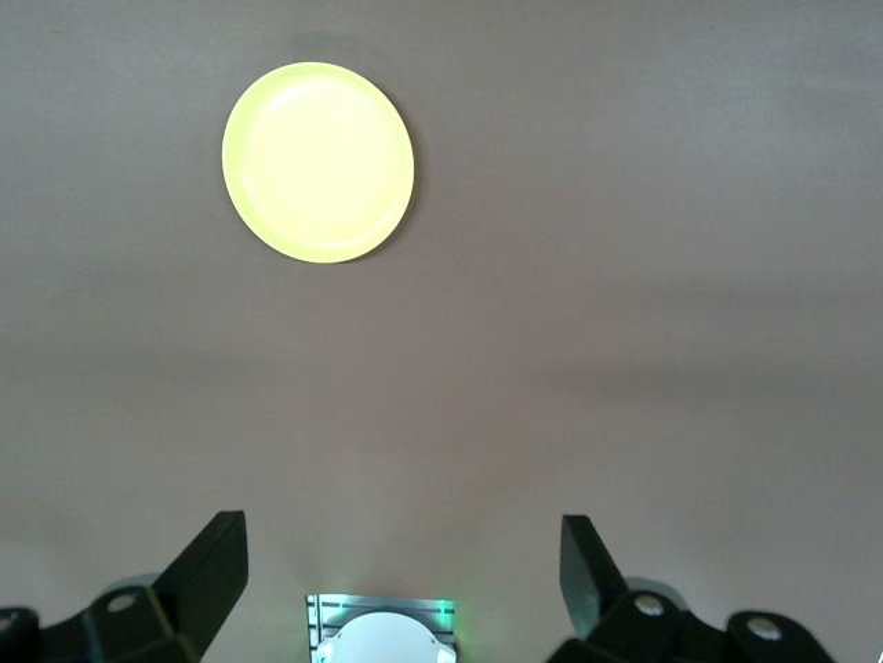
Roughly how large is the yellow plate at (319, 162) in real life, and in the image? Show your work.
Real span ~ 18.7 cm
Opposite edges: (318, 62), (318, 263)
Span in the image = 263 - 62 = 201 px
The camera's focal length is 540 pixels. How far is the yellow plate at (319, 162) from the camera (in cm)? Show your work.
Distance from the camera = focal length * real span / span in the image = 540 * 18.7 / 201 = 50.2 cm
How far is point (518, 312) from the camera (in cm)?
57.2
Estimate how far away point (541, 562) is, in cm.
67.6
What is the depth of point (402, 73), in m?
0.501
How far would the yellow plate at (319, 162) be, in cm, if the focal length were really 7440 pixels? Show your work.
Distance from the camera = focal length * real span / span in the image = 7440 * 18.7 / 201 = 692.2 cm
